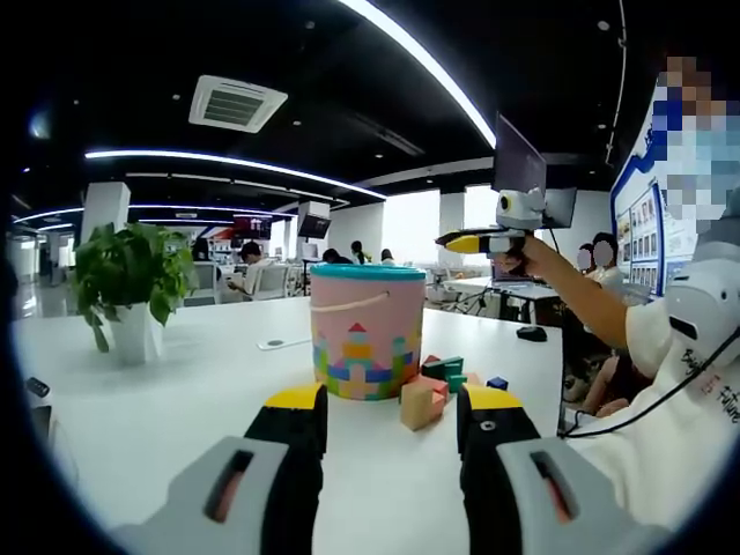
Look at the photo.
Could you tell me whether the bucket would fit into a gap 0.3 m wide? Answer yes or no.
yes

